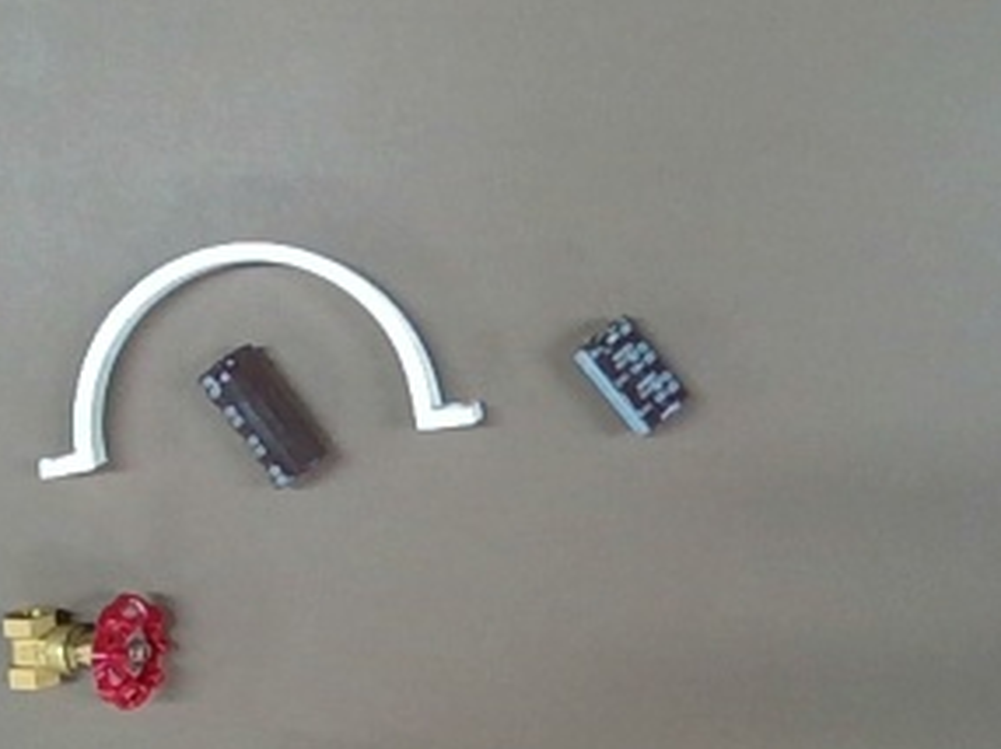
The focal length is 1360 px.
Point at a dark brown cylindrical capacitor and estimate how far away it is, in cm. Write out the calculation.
Position in the image: (264, 421)
Opposite edges: (222, 355), (314, 478)
Size in pixels = √((314 - 222)² + (478 - 355)²) = 154 px
Physical size ≈ 6.8 cm
Depth = focal length × physical size / size in pixels = 1360 × 6.8 / 154 = 60.1 cm
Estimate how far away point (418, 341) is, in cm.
61.3
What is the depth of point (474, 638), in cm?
63.3
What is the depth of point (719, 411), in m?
0.612
